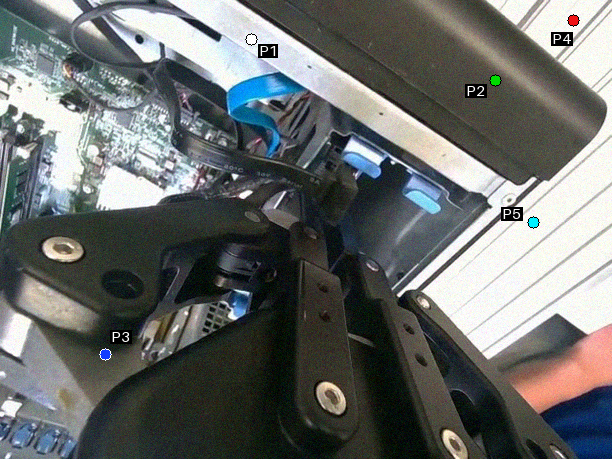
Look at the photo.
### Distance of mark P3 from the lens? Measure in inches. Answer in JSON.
{"answer_in": 2.6}

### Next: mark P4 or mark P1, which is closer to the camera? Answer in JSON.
{"answer": "mark P1"}

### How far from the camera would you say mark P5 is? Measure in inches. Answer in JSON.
{"answer_in": 13.5}

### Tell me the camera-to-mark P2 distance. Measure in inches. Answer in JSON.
{"answer_in": 4.7}

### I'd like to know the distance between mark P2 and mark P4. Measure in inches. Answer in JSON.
{"answer_in": 7.8}

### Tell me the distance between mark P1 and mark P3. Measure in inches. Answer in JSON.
{"answer_in": 3.8}

